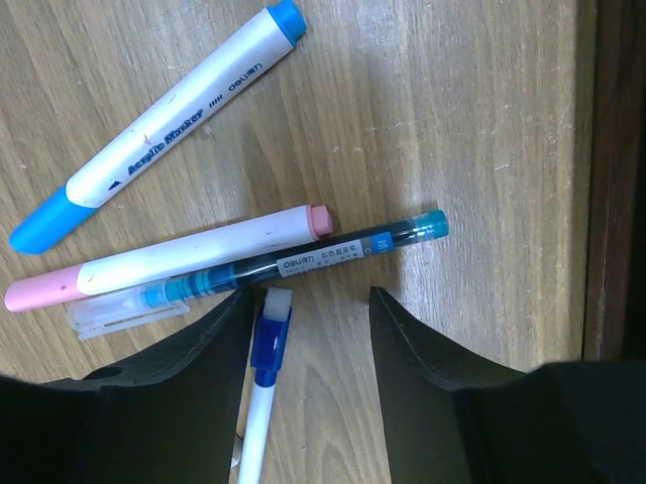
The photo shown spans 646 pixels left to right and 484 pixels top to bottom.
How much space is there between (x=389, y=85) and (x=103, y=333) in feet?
0.470

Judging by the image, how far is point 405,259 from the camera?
5.79 inches

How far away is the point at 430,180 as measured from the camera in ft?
0.447

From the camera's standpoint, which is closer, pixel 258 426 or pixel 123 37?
pixel 123 37

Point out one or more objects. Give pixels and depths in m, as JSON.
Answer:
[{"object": "teal gel pen", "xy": [304, 264], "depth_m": 0.138}, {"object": "blue-tipped white marker", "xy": [163, 132], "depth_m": 0.121}, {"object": "blue clip", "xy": [267, 353], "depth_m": 0.146}]

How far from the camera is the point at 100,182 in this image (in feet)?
0.417

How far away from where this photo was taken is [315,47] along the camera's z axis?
0.397ft

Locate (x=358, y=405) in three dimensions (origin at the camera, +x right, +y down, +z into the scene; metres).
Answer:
(0.014, 0.071, 0.173)

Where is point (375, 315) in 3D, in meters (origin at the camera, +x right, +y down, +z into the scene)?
(0.016, 0.023, 0.129)

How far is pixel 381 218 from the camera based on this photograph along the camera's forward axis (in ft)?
0.463

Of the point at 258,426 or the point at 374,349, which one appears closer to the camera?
the point at 374,349

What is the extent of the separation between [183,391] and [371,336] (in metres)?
0.077

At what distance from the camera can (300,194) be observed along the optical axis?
0.138 metres

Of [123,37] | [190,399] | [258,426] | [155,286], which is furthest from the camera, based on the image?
[258,426]

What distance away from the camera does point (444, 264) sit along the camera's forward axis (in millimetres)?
148

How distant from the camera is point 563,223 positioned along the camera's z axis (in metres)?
0.142

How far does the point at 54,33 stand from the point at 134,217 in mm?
61
